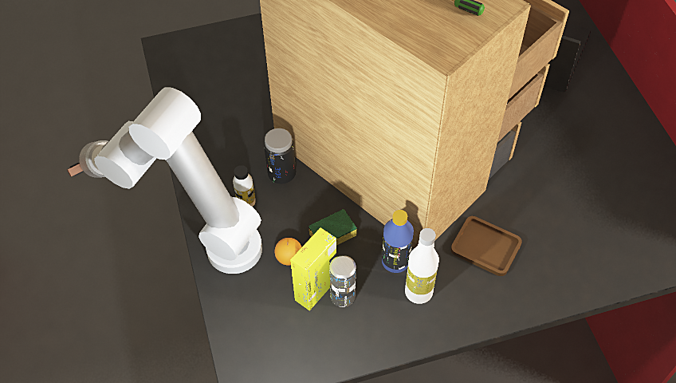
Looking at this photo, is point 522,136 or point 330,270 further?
point 522,136

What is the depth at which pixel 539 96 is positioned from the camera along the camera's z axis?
6.064ft

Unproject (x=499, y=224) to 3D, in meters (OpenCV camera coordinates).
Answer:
(0.365, 0.075, 1.875)

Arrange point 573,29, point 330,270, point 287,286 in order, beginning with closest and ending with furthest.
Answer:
point 330,270 < point 287,286 < point 573,29

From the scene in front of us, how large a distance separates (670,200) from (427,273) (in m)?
0.654

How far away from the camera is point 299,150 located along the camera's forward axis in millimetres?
1949

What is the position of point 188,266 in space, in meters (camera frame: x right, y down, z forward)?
(-0.519, 0.261, 2.881)

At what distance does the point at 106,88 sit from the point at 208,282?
179.3 centimetres

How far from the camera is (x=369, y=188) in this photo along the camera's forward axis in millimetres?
1816

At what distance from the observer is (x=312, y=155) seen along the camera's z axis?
1919 millimetres

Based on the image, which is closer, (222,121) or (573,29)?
(222,121)

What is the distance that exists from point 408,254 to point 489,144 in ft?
0.947

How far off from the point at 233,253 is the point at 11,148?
181.2 centimetres

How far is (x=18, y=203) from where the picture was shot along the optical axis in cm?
303.7

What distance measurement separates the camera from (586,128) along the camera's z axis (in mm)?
2030

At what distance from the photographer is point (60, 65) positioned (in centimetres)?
342.2

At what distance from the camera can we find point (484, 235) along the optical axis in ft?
6.086
